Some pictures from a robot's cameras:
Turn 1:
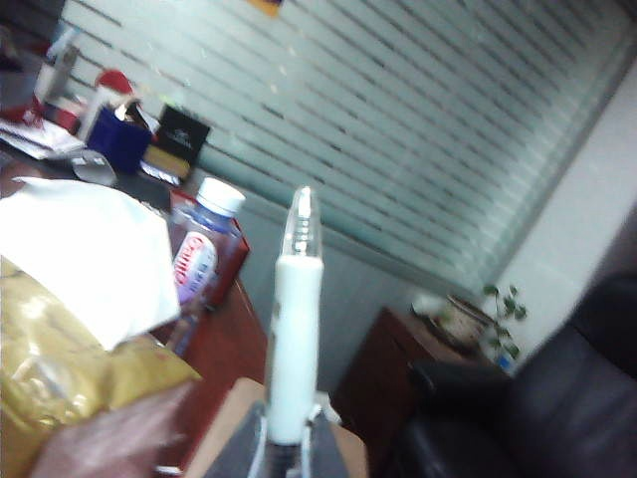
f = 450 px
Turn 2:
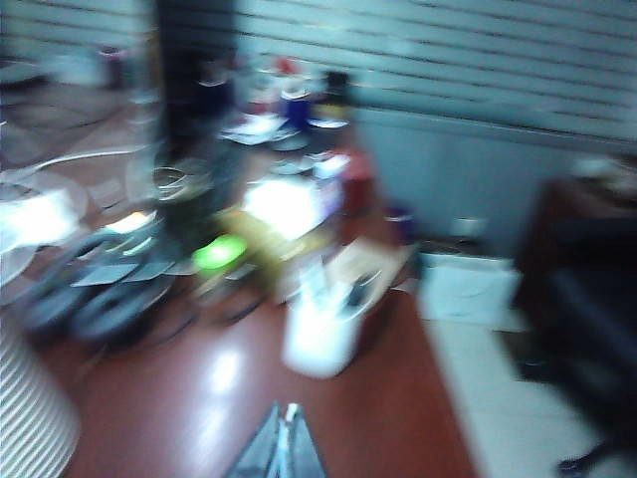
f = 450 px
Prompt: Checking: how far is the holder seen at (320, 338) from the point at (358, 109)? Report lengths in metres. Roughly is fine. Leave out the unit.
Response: 1.2

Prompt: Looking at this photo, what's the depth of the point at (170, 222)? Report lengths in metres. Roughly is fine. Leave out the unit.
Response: 0.7

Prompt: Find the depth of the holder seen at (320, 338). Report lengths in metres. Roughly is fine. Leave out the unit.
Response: 0.6

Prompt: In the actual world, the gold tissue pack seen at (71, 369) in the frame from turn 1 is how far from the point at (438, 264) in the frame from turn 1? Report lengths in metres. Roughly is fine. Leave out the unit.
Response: 1.6

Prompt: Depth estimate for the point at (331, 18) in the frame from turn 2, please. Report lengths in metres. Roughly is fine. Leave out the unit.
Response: 1.5

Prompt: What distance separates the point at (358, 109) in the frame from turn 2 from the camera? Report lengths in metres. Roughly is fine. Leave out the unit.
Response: 1.6

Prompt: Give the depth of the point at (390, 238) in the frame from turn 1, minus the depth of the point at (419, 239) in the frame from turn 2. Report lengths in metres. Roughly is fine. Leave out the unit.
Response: -0.3

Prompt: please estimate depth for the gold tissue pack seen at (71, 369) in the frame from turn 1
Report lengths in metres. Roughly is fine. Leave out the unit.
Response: 0.2

